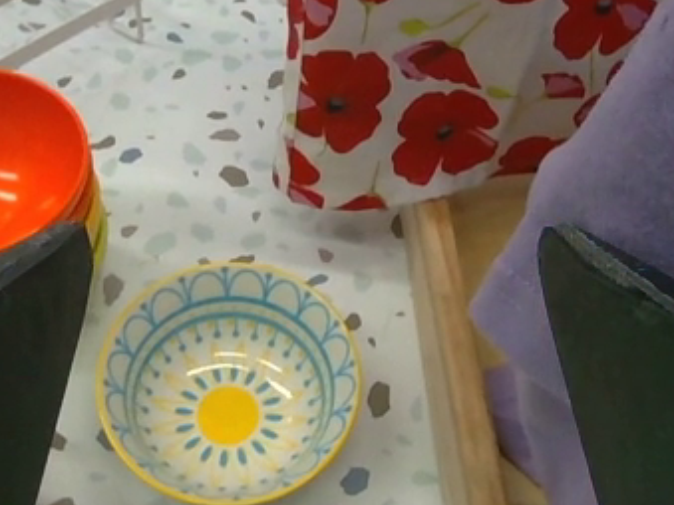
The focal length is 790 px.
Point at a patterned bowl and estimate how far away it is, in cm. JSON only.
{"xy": [229, 366], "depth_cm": 40.9}
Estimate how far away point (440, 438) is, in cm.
38.4
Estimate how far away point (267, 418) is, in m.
0.393
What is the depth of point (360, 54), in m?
0.385
